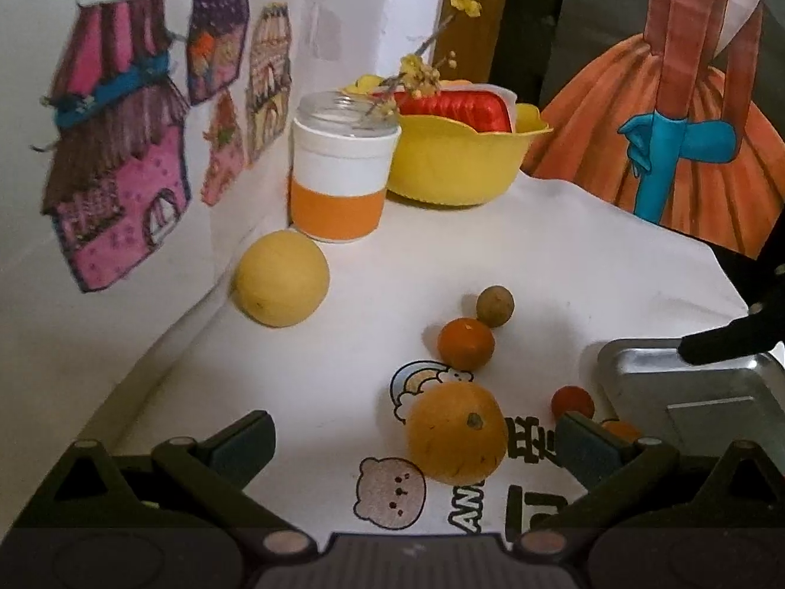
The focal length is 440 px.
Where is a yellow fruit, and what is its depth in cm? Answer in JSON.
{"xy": [282, 277], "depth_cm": 24.0}
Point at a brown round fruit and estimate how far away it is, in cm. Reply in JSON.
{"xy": [495, 306], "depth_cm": 29.1}
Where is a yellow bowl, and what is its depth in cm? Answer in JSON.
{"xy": [459, 159], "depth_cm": 37.4}
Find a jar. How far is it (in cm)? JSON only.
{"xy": [343, 176], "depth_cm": 31.6}
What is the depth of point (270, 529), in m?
0.065
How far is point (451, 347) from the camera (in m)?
0.255
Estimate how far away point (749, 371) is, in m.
0.298
